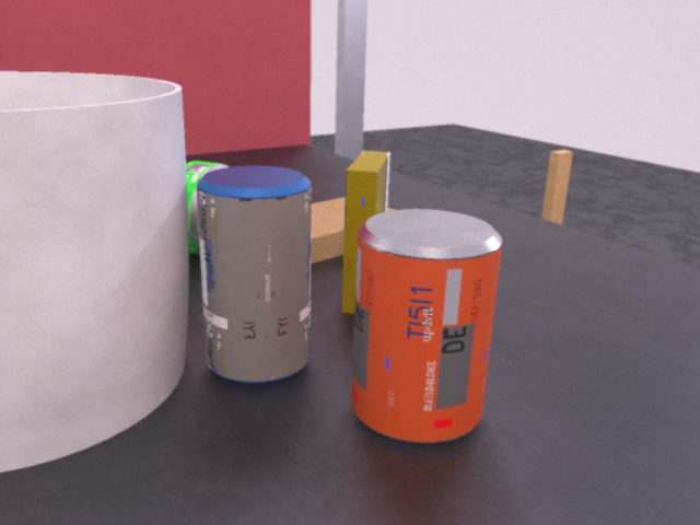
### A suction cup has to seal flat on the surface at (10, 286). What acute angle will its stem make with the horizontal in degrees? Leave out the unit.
2

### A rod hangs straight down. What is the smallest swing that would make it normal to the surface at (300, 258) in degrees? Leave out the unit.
90

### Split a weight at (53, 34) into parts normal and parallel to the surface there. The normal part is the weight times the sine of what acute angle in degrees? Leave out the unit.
0

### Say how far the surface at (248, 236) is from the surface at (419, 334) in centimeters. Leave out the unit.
10.9

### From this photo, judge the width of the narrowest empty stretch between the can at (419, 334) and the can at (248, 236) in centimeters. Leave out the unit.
4.0

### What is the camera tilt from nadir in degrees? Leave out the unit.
70

